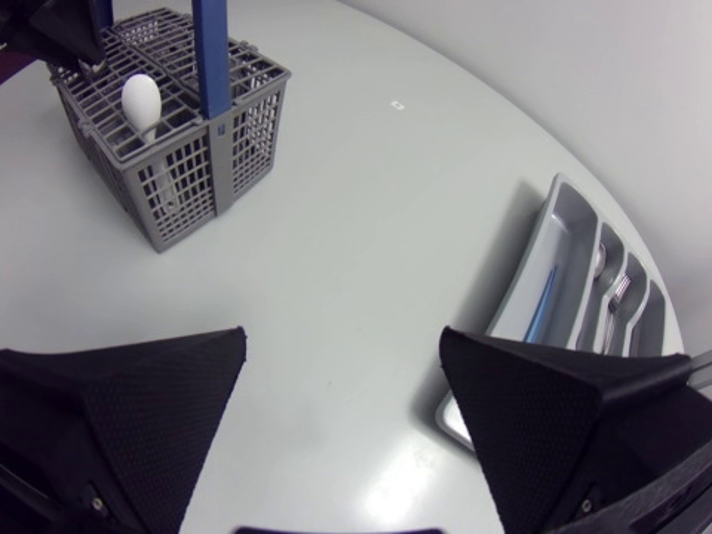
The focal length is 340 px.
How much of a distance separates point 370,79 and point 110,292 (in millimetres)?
442

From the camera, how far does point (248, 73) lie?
219 mm

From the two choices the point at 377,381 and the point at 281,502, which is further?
the point at 377,381

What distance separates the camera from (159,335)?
0.230 metres

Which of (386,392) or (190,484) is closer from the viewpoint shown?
(190,484)

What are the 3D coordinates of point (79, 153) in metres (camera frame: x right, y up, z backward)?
(-0.314, 0.125, -0.272)

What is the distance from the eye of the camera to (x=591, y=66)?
41.5 centimetres

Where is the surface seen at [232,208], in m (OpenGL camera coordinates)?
(-0.115, 0.054, -0.297)

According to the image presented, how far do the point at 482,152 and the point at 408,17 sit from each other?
1.252 feet

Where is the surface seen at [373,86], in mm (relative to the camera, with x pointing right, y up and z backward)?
(26, 263, -444)

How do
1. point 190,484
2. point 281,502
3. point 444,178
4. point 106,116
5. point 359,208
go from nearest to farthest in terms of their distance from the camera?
point 190,484
point 106,116
point 281,502
point 359,208
point 444,178

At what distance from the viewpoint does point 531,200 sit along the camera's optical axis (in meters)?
0.427

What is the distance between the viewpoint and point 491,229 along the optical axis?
376 millimetres

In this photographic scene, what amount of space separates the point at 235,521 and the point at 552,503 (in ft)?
0.773

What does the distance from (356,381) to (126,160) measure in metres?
0.228

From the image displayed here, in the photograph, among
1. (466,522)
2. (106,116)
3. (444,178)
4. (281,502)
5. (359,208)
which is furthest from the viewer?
(444,178)

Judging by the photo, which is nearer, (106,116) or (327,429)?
(106,116)

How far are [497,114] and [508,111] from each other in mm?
42

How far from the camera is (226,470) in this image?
0.201 m

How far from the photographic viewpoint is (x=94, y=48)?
0.506 feet

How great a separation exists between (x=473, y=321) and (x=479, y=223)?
12.3 centimetres

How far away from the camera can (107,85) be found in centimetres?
17.7

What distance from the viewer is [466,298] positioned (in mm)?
323
